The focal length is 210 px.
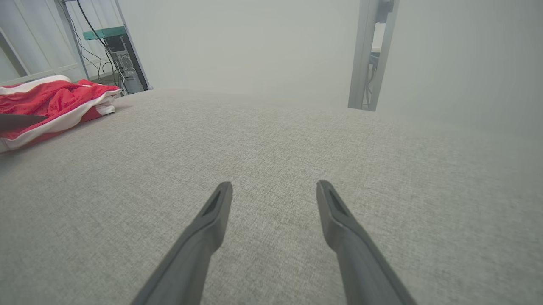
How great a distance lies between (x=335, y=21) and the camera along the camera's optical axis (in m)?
0.473

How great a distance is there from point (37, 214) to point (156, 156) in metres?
0.101

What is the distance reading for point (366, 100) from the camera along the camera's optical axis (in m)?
0.528

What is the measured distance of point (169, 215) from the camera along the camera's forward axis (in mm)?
140

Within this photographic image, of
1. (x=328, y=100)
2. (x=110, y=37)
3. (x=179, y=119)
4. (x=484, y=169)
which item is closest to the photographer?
(x=484, y=169)

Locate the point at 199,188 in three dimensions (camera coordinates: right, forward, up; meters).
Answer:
(-0.055, 0.159, -0.014)

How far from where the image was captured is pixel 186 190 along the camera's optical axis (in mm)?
159

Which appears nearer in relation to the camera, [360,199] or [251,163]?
[360,199]

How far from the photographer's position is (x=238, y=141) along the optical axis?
21.6 centimetres

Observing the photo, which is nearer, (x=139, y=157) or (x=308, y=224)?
(x=308, y=224)

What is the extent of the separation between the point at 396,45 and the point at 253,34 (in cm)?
37.6

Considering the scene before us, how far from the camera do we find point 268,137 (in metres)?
0.218

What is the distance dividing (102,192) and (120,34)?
147.5 cm

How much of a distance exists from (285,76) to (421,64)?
33.2cm

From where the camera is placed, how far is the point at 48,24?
1567 mm

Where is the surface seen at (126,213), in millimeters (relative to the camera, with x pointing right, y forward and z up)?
(-102, 146, -31)

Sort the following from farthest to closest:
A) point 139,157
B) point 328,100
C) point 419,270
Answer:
point 328,100
point 139,157
point 419,270

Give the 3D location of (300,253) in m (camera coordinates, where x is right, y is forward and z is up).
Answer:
(0.015, 0.108, -0.043)

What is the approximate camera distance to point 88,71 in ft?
4.837

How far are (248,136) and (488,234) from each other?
0.196 metres

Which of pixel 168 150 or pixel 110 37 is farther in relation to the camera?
pixel 110 37

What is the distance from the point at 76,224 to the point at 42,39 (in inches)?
97.94

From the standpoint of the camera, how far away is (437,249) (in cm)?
10.0
